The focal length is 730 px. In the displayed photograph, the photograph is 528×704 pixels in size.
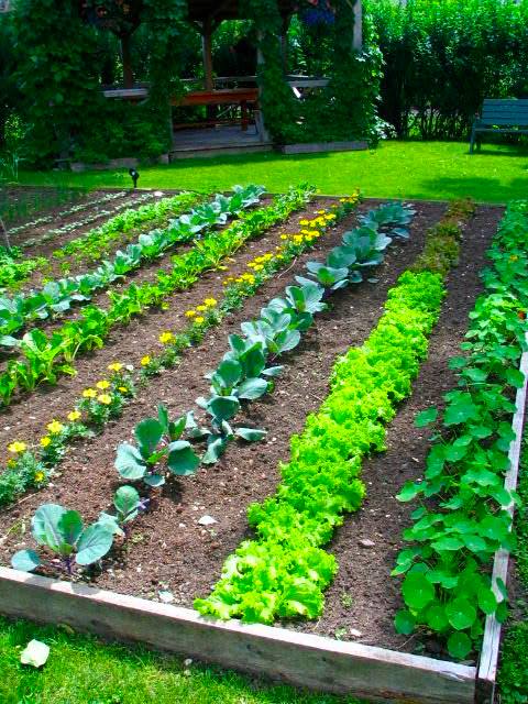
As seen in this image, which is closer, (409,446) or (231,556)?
(231,556)

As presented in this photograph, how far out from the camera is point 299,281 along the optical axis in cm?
568

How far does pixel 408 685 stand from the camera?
2541 mm

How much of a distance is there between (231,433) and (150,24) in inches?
426

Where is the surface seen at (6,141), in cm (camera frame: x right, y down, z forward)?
(-554, -452, 1574)

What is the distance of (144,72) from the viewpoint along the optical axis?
19.2m

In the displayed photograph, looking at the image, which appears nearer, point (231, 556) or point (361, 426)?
point (231, 556)

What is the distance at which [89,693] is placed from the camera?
8.94 feet

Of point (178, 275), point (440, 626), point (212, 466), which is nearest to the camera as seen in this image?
point (440, 626)

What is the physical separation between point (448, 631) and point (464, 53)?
1555 centimetres

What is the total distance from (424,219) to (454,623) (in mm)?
6127

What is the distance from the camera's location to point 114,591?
3.09 metres

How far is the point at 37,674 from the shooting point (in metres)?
2.82

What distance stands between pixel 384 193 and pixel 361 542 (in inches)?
279

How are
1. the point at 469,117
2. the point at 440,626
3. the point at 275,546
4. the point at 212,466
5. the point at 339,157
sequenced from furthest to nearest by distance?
the point at 469,117
the point at 339,157
the point at 212,466
the point at 275,546
the point at 440,626

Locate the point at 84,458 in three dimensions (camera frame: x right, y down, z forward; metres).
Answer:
(-1.00, 0.59, 4.06)

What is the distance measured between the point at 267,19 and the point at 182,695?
42.1 ft

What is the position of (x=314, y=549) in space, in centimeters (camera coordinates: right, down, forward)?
(21, 83, 309)

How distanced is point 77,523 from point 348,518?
1.26 m

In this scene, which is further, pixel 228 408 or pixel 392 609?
pixel 228 408

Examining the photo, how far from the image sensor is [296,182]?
10.7m

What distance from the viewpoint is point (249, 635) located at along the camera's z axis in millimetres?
2705

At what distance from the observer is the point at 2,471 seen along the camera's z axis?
3.97 m
